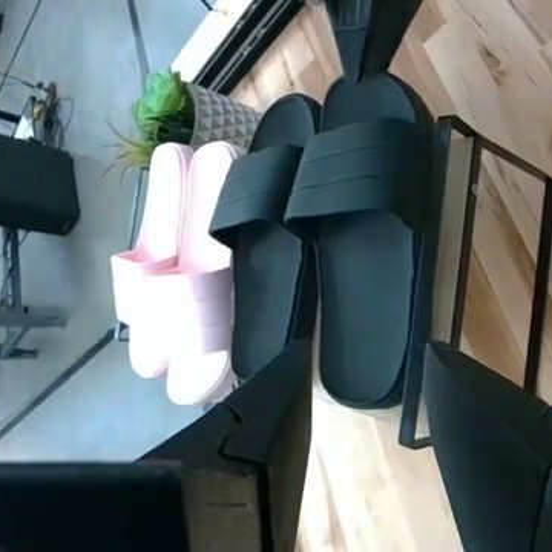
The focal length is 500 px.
Is the pink slide @ (172,275) to the right of the black slide @ (361,197) or to the left of it, in the image?
left
To end up at the pink slide @ (172,275), does the black slide @ (361,197) have to move farther from the camera or closer to it?
farther
